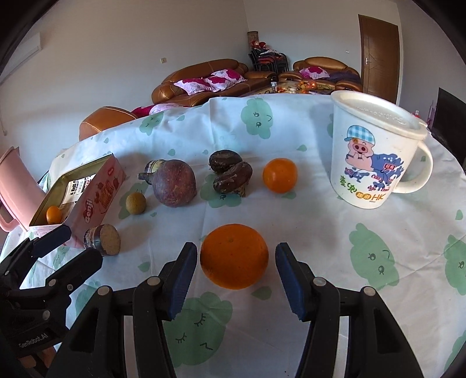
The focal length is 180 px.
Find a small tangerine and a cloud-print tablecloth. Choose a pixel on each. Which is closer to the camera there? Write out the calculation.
Small tangerine: at (280, 175), depth ≈ 16.6 cm
Cloud-print tablecloth: at (364, 233), depth ≈ 13.1 cm
Depths: 13.1 < 16.6
Closer: cloud-print tablecloth
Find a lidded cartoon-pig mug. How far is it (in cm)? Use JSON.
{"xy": [376, 151], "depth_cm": 10.1}
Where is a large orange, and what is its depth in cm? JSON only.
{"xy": [234, 256], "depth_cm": 10.6}
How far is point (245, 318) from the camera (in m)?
0.104
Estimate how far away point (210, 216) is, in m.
0.173
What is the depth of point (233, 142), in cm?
24.0
